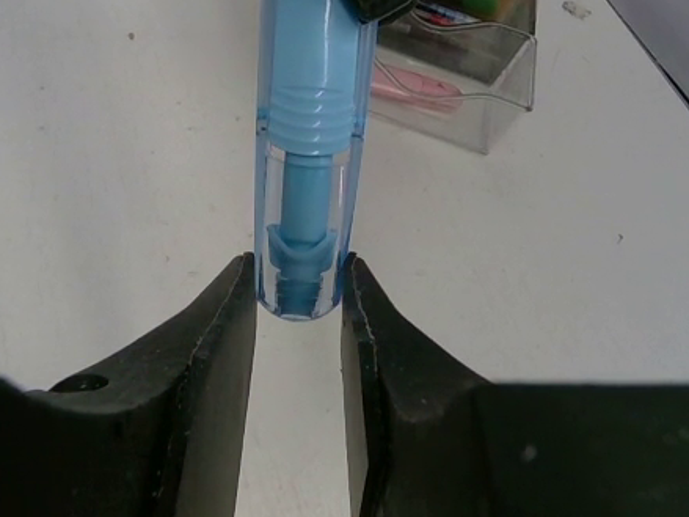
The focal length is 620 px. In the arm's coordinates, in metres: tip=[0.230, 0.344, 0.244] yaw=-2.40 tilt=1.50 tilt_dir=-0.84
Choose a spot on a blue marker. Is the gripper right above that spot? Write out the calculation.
Blue marker: pixel (316, 54)
Going straight down, the gripper lands at: (299, 272)
Gap right in the picture ≈ -0.007 m (measured in the arm's xy plane; from this camera angle, the point appears right of the landing spot)
Gap up in the picture ≈ 0.029 m
Picture right, in the arm's axes = (cos(yaw), sin(yaw)) = (cos(-2.40), sin(-2.40)) = (-0.737, -0.675)
Picture up, in the arm's axes = (-sin(yaw), cos(yaw)) = (0.675, -0.737)
Move = gap right × picture right + gap up × picture up = -0.007 × (-0.737, -0.675) + 0.029 × (0.675, -0.737) = (0.025, -0.017) m
New position = tip + move = (0.230, 0.344) + (0.025, -0.017) = (0.255, 0.327) m
Length of the move = √(0.025² + (-0.017)²) = 0.030 m
Lined up (within 0.02 m)? 0.030 ≥ 0.02, so no
